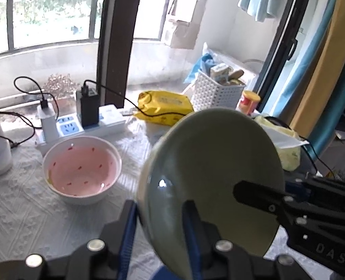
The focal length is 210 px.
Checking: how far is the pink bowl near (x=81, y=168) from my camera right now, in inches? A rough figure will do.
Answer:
13 in
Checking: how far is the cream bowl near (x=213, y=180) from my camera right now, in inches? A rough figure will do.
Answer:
7 in
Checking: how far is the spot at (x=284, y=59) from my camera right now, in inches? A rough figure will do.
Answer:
35 in
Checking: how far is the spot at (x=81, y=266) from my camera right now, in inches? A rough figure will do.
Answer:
2 in
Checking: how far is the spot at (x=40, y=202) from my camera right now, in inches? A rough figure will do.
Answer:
10 in
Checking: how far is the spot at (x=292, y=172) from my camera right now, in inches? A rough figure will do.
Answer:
16 in
